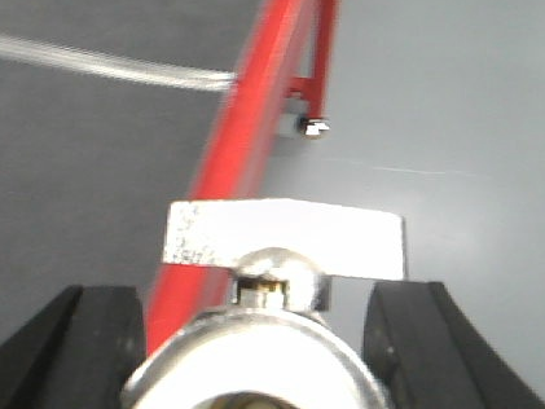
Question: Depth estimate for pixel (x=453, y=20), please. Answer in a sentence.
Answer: In this image, the depth of pixel (x=453, y=20) is roughly 188.0 cm.

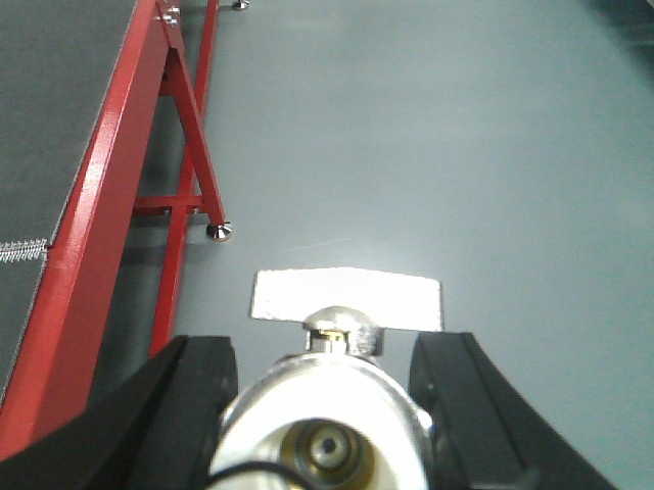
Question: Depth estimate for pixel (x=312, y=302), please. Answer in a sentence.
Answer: In this image, the depth of pixel (x=312, y=302) is roughly 20.7 cm.

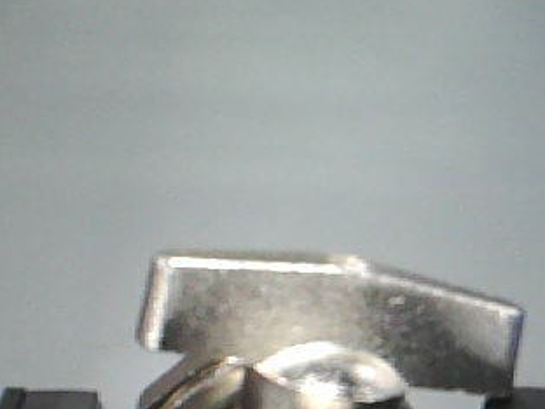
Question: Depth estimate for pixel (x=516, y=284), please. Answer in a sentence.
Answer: In this image, the depth of pixel (x=516, y=284) is roughly 153.8 cm.

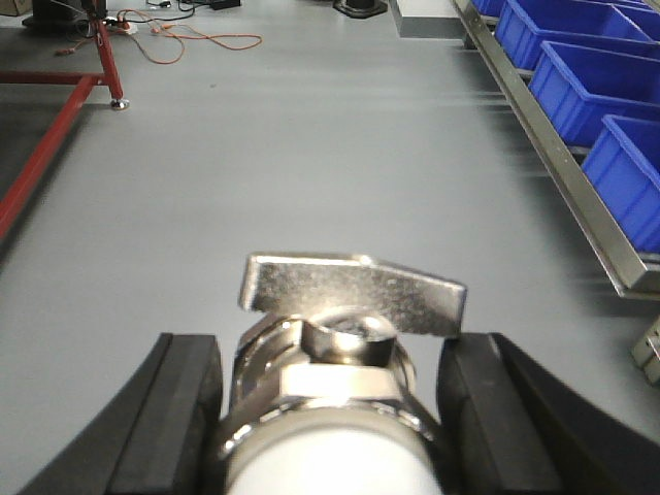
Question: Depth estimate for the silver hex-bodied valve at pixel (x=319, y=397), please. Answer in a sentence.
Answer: In this image, the depth of the silver hex-bodied valve at pixel (x=319, y=397) is roughly 9.8 cm.

